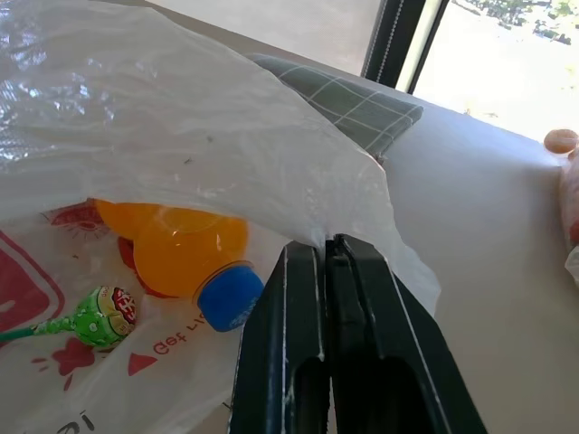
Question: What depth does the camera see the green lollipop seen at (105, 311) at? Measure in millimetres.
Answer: The depth is 159 mm.

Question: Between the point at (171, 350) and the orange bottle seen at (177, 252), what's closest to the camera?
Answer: The nearer one is the orange bottle seen at (177, 252).

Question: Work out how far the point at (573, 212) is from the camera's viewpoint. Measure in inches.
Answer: 12.4 in.

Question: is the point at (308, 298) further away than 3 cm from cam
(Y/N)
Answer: Y

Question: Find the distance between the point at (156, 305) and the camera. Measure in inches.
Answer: Roughly 6.6 in.

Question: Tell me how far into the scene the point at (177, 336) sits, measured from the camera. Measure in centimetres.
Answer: Depth: 16.6 cm.

